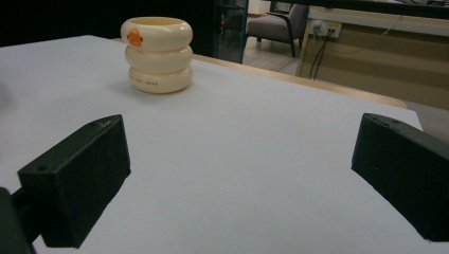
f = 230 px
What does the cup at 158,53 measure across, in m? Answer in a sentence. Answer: The estimated width of the cup at 158,53 is 0.098 meters.
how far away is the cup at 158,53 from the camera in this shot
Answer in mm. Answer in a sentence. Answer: The distance from the camera to the cup at 158,53 is 327 millimeters.
